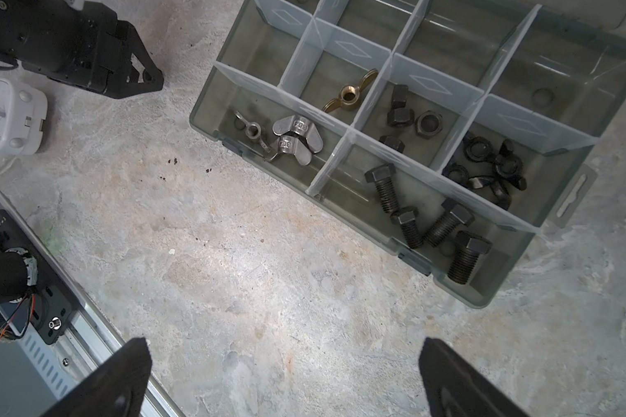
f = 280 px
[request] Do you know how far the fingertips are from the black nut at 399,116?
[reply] about 22.2 centimetres
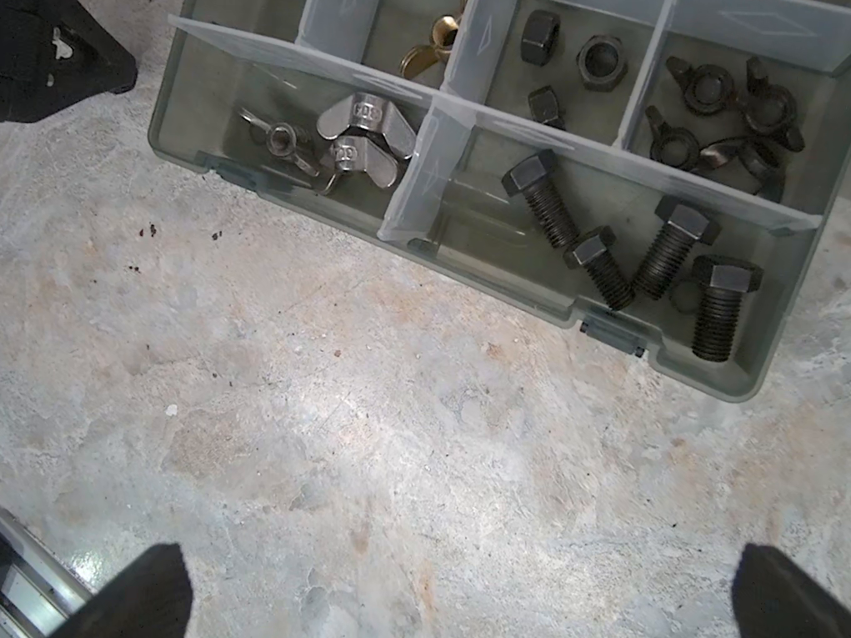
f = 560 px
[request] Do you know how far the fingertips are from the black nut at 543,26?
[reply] about 22.3 centimetres
